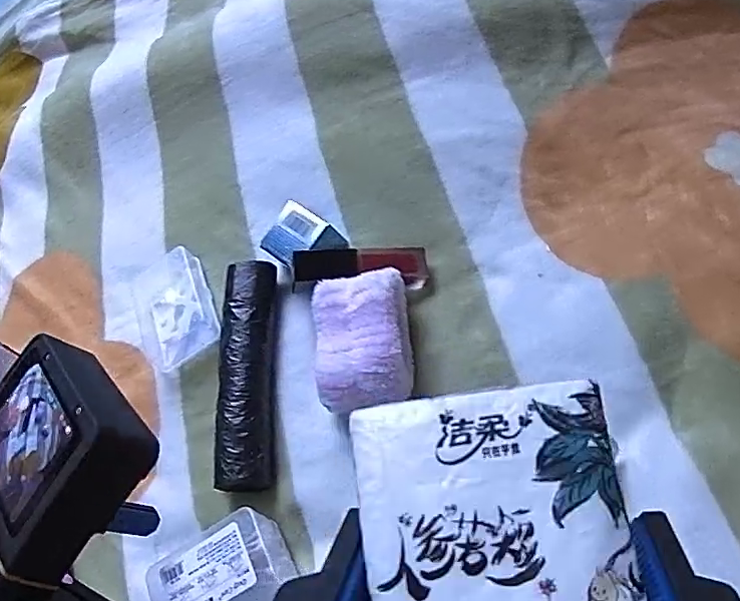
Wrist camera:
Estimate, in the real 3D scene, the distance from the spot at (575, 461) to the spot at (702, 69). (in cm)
38.1 centimetres
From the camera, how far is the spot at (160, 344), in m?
0.427 metres
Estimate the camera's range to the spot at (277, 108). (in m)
0.472 metres
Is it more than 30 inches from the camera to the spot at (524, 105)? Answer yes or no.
no
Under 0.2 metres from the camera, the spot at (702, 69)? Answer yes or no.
no
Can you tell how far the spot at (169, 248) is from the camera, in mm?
464 millimetres
